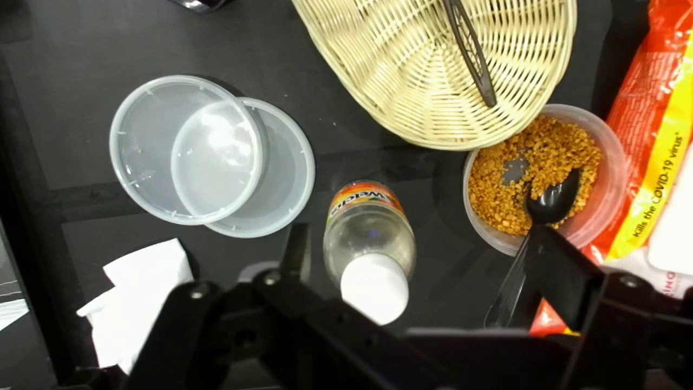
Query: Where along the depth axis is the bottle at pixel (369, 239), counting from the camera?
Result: 8.7 in.
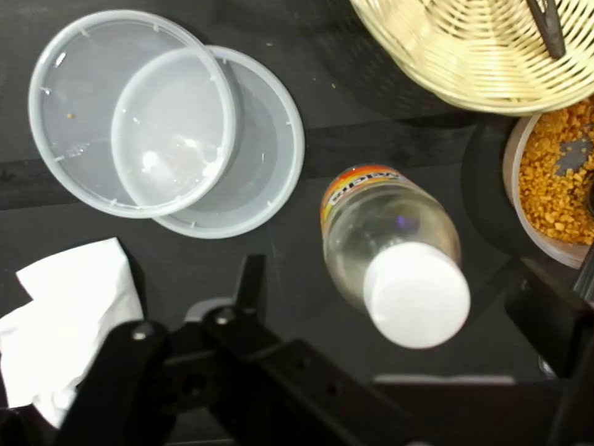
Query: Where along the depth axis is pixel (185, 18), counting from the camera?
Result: 10.6 in.
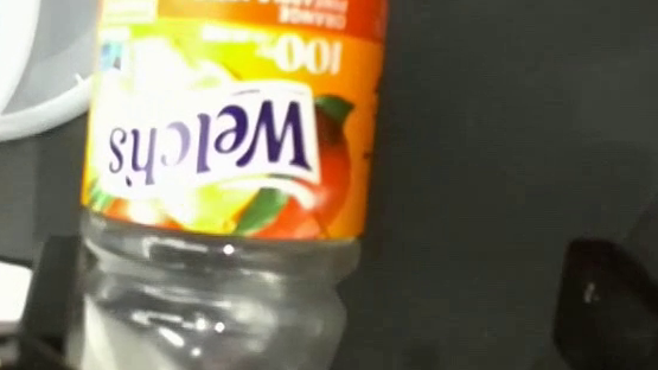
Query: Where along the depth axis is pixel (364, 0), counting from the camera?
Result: 6.8 in.
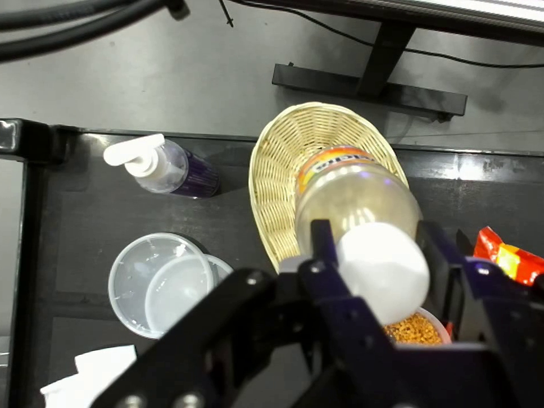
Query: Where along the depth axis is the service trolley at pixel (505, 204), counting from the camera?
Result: 18.4 in.
